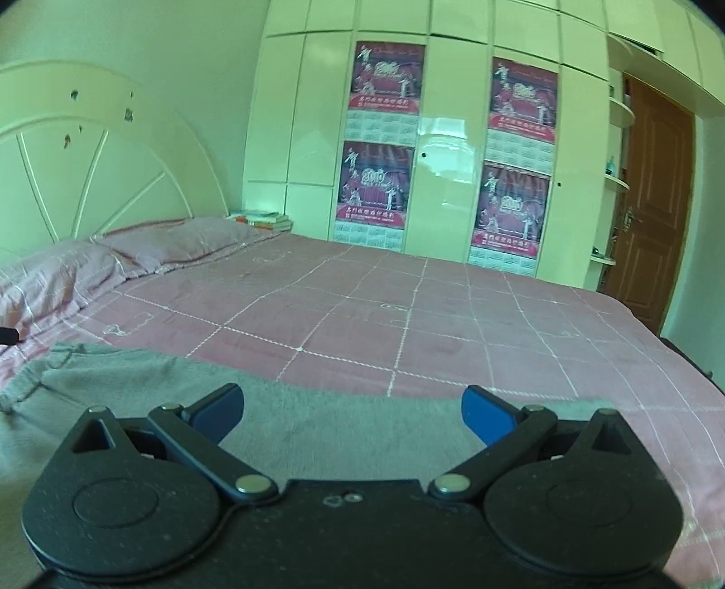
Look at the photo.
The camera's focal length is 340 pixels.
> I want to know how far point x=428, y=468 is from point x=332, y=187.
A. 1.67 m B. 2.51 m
A. 1.67 m
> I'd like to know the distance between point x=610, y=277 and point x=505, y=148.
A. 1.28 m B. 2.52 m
A. 1.28 m
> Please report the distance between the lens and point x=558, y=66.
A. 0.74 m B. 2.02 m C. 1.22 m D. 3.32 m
C. 1.22 m
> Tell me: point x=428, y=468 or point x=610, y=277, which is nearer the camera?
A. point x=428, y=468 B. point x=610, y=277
A. point x=428, y=468
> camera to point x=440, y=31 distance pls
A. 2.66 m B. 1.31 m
B. 1.31 m
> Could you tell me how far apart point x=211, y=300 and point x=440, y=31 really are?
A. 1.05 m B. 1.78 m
B. 1.78 m
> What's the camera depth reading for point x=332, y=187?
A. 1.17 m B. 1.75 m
B. 1.75 m
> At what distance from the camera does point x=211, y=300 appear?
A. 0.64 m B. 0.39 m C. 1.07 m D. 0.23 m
A. 0.64 m
